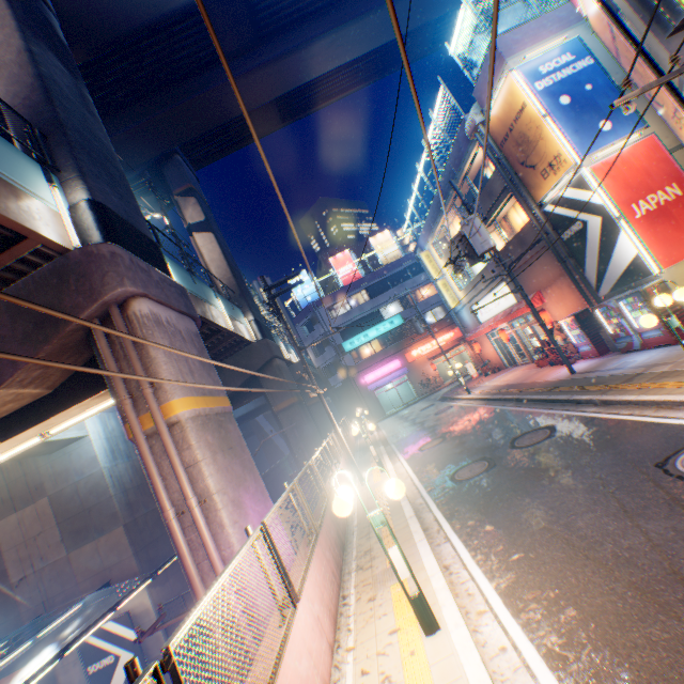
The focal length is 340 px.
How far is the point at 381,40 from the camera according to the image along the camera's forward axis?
78.2 ft

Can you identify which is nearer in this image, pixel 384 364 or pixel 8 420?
pixel 8 420

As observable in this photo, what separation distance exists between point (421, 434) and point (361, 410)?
20458 millimetres

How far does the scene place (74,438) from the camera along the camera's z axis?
17000 millimetres

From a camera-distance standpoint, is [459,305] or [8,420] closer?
[8,420]

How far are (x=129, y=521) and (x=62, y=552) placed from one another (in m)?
3.29

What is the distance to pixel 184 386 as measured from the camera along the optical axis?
27.5 ft

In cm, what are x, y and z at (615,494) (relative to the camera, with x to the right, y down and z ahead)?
(462, 257, 578)

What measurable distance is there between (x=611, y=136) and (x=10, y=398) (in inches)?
784

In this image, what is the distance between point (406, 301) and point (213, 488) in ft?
120

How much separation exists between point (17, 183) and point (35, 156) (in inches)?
77.0

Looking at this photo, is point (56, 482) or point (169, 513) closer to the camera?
point (169, 513)

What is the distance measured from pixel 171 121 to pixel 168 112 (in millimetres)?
607

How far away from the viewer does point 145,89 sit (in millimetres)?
21094

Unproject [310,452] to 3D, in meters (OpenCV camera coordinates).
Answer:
(-1.95, 6.83, 21.12)

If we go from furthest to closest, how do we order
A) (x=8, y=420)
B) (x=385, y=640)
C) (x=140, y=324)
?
(x=8, y=420) > (x=140, y=324) > (x=385, y=640)

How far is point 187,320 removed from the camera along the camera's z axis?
1068 centimetres

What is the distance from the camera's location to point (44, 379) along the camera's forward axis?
8422 millimetres

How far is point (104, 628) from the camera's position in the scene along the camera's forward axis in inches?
606

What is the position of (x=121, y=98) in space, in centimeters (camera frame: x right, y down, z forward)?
(-1355, -1493, 2100)

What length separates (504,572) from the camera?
17.4 ft

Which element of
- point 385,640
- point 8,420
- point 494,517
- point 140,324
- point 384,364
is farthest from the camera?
point 384,364

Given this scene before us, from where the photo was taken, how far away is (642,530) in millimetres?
4738
